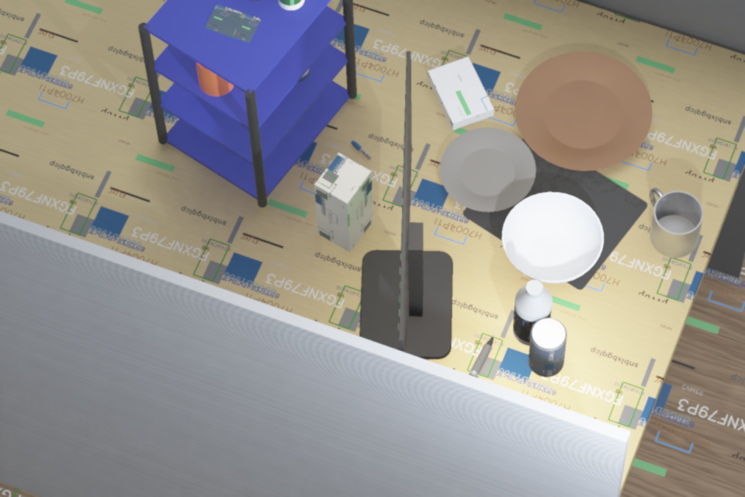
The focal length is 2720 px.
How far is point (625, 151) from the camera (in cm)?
515.8
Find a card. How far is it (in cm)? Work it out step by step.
Pixel: (233, 23)
Edges: (211, 16), (255, 31)
Size in the image = √((255 - 211)² + (31 - 16)²) = 46 px
True size ≈ 8.3 cm
Depth = focal length · true size / size in the image = 2720 · 8.3 / 46 = 490.8 cm
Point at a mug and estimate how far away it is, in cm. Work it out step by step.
Pixel: (675, 223)
Edges: (676, 191), (676, 257)
Size in the image = 257 - 191 = 66 px
True size ≈ 12.3 cm
Depth = focal length · true size / size in the image = 2720 · 12.3 / 66 = 506.9 cm
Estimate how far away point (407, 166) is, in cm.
466.5
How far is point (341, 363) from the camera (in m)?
4.623
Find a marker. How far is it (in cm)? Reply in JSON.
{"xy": [482, 358], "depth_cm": 496.9}
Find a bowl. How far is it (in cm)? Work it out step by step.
Pixel: (552, 238)
Edges: (502, 238), (603, 238)
Size in the image = 603 - 502 = 101 px
True size ≈ 18.7 cm
Depth = focal length · true size / size in the image = 2720 · 18.7 / 101 = 503.6 cm
